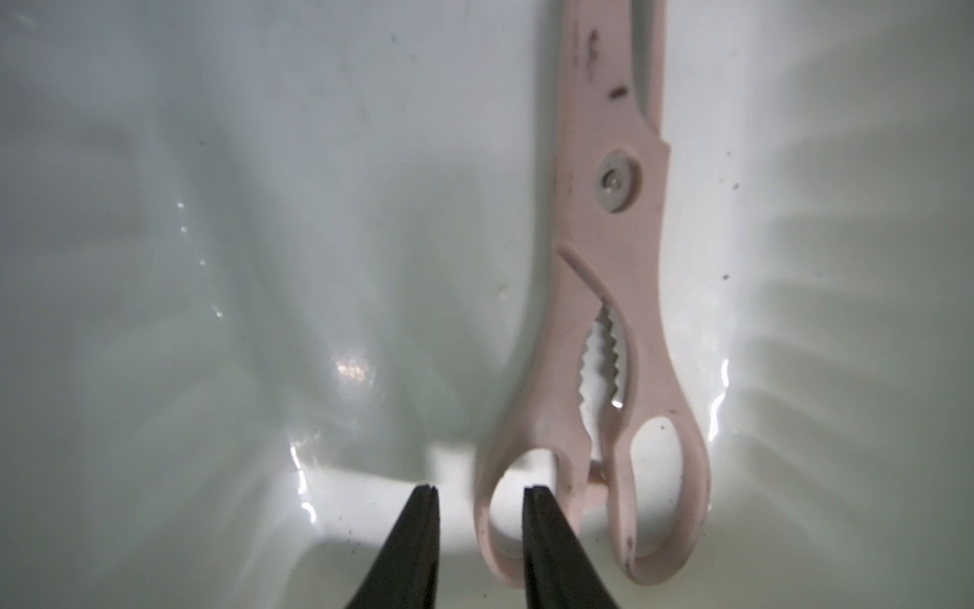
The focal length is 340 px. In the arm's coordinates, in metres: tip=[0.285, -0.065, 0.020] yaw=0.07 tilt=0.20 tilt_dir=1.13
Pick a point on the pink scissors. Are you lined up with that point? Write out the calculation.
Pink scissors: pixel (611, 295)
Where the gripper would land: (481, 497)
Offset right in the image: about 0.033 m
Offset up in the image: about 0.054 m
Image right, in the arm's axes = (cos(yaw), sin(yaw)) = (cos(0.07), sin(0.07)) = (0.998, 0.070)
Image up, in the arm's axes = (-sin(yaw), cos(yaw)) = (-0.070, 0.998)
Move = offset right * image right + offset up * image up = 0.033 * (0.998, 0.070) + 0.054 * (-0.070, 0.998) = (0.029, 0.056) m
Goal = tip + move = (0.285, -0.065) + (0.029, 0.056) = (0.314, -0.009) m
Length of the move = sqrt(0.029^2 + 0.056^2) = 0.063 m
Lined up (within 0.02 m)? 0.063 >= 0.02, so no
